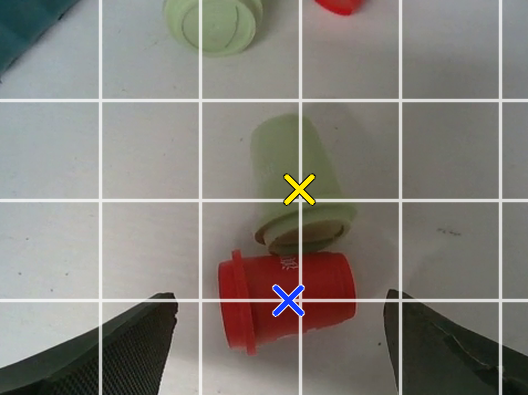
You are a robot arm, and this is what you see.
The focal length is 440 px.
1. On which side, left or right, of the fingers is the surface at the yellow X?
Right
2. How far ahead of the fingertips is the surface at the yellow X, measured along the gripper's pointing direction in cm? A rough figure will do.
~2 centimeters
